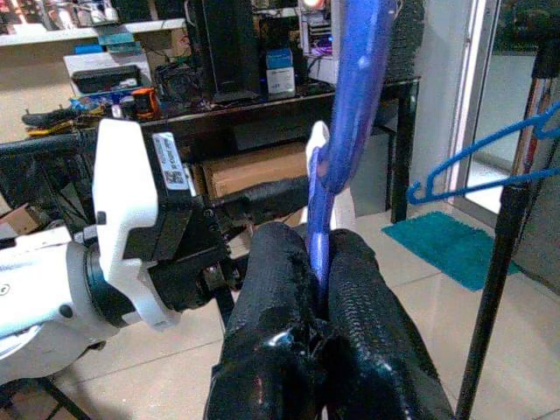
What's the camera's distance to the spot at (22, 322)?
164 millimeters
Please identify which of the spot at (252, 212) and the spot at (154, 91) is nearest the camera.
the spot at (252, 212)
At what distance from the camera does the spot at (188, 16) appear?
1127 millimeters
